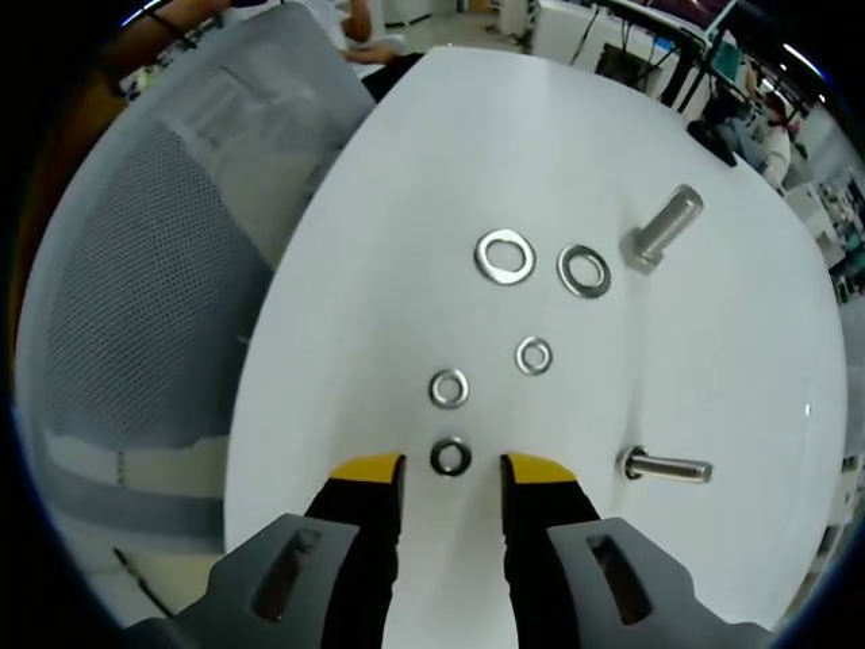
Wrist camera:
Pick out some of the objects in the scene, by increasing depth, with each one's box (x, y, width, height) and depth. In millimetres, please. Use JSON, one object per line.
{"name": "metal washer", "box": [430, 369, 39, 41], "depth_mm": 138}
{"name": "metal washer", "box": [515, 337, 38, 39], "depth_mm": 138}
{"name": "silver metal bolt", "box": [620, 185, 84, 89], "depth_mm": 143}
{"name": "metal washer", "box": [474, 229, 63, 56], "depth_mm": 152}
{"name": "metal washer", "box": [557, 245, 54, 54], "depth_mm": 157}

